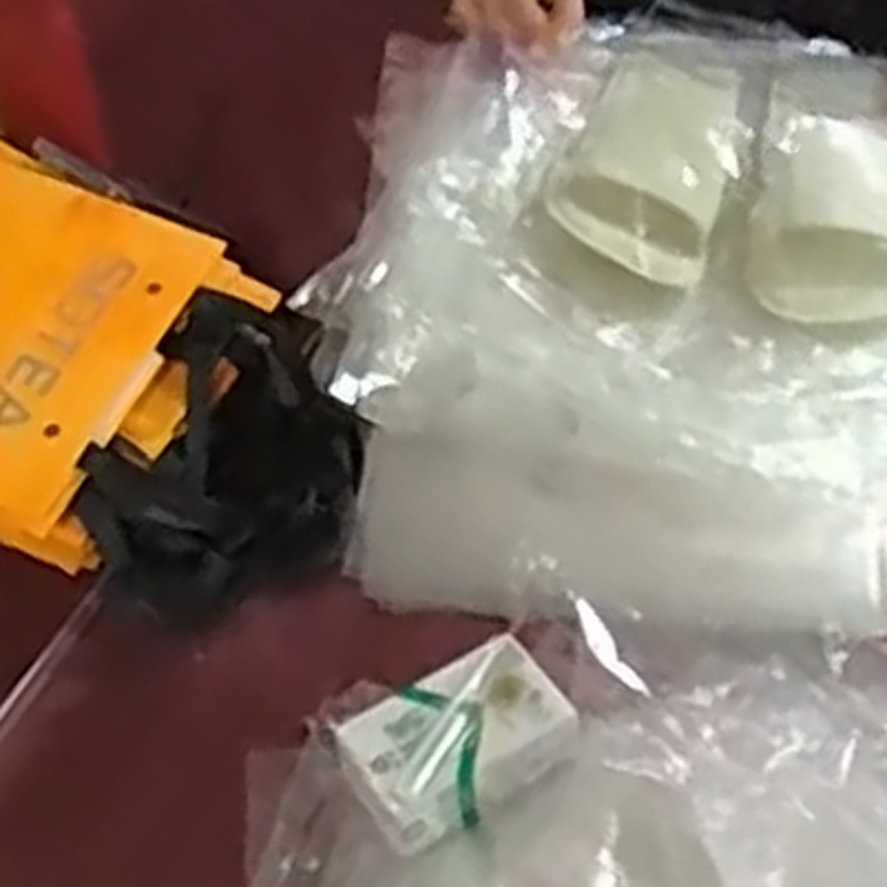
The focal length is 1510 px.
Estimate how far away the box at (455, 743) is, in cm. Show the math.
Edge pixels: (359, 800), (561, 691)
Actual size ≈ 11.8 cm
Apparent size = √((561 - 359)² + (800 - 691)²) = 230 px
Depth = focal length × actual size / apparent size = 1510 × 11.8 / 230 = 77.5 cm
